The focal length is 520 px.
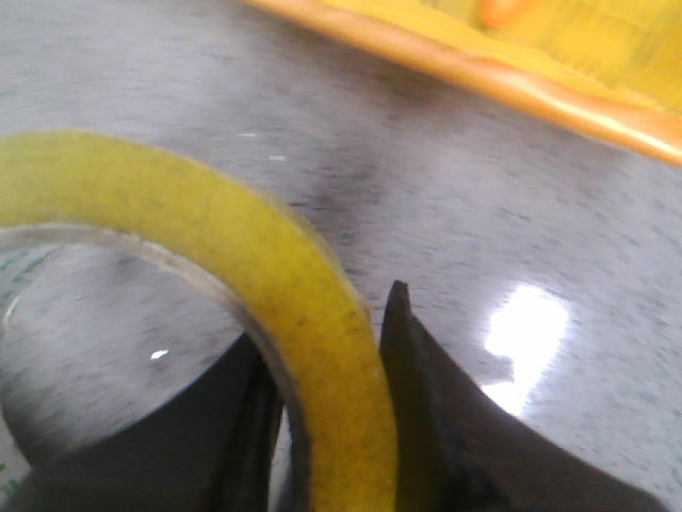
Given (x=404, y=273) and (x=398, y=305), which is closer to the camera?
(x=398, y=305)

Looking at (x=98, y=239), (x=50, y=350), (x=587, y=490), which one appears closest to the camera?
(x=587, y=490)

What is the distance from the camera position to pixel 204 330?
0.235 m

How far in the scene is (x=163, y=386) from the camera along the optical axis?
23.5cm

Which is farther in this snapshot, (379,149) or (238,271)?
(379,149)

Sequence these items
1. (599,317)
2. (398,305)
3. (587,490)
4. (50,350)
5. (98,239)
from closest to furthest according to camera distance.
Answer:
(587,490), (98,239), (398,305), (599,317), (50,350)

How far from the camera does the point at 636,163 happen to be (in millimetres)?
218

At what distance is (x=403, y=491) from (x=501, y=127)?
175 mm

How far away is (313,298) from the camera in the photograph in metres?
0.091

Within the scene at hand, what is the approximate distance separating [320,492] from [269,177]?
167 mm

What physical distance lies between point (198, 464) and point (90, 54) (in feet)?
0.825

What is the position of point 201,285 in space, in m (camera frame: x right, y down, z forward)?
(-0.024, 0.009, 0.089)

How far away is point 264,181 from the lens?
23.9cm

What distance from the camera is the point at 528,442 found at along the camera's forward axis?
0.071 meters

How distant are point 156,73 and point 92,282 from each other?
10.3 centimetres

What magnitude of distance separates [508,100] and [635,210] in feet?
0.324

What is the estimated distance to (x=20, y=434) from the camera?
0.793 feet

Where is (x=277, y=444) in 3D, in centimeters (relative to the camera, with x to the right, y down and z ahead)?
(-1.3, 4.4, 10.9)

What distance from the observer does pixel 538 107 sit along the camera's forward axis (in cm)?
15.2

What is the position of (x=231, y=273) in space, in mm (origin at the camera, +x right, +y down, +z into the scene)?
(-19, 7, 89)

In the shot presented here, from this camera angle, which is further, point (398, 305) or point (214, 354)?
point (214, 354)

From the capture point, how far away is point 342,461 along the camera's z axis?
0.296ft

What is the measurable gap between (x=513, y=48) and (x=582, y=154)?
0.177ft
